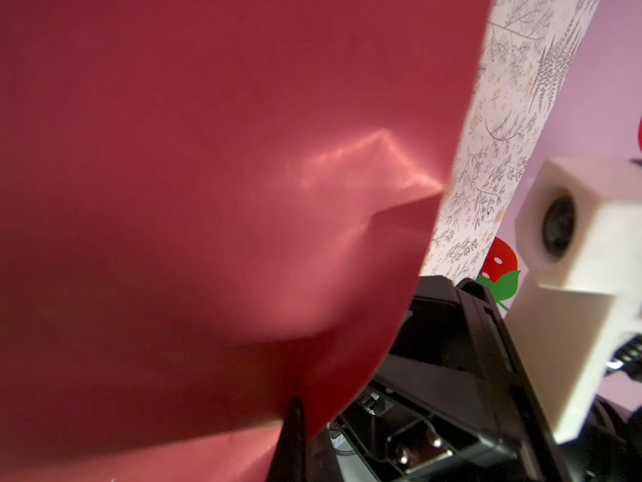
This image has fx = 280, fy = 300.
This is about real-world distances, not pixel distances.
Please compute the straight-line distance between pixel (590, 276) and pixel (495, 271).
about 582 mm
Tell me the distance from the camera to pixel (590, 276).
about 80 mm
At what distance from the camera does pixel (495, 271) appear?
about 589 mm
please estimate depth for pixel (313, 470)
about 62 mm
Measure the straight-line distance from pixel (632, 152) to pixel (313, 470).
about 610 mm
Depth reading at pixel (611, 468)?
about 121 mm
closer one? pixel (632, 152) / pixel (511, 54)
pixel (511, 54)
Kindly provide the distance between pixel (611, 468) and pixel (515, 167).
about 419 mm
